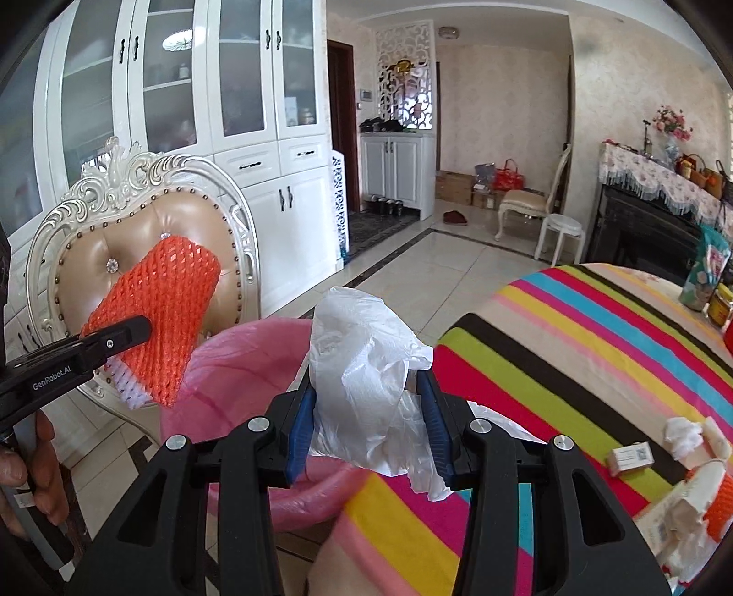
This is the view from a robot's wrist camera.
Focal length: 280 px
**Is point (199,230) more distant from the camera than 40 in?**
No.

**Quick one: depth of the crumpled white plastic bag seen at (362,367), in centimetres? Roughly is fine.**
11 cm.

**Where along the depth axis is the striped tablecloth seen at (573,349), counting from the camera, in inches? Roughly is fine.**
13 in.

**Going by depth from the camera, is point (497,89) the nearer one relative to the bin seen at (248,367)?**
No.

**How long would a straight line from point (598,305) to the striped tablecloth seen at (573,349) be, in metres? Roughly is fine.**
0.18 m.

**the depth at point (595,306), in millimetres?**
413 mm.

